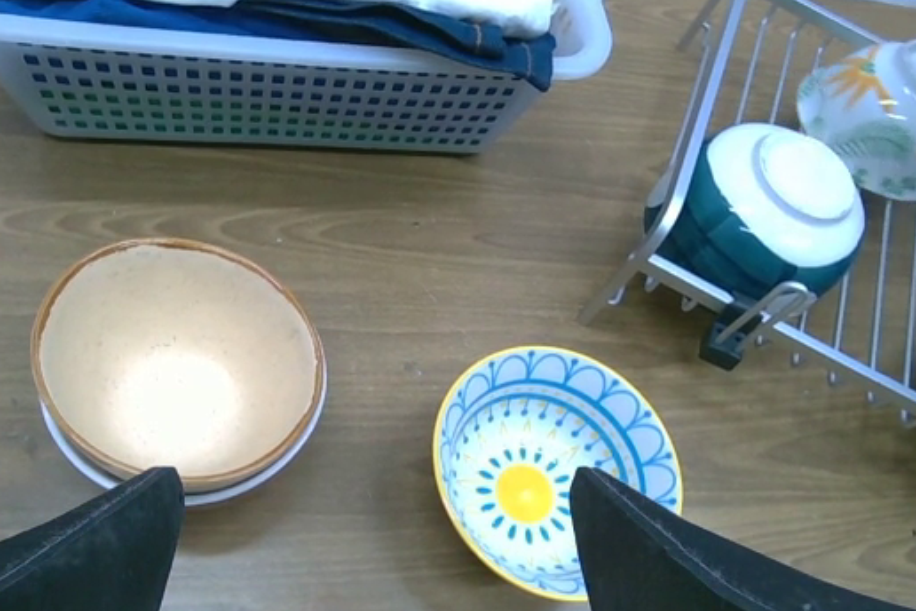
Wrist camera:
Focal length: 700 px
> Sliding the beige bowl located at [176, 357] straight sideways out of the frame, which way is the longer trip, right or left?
right
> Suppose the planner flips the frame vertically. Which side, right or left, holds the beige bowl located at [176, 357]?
left
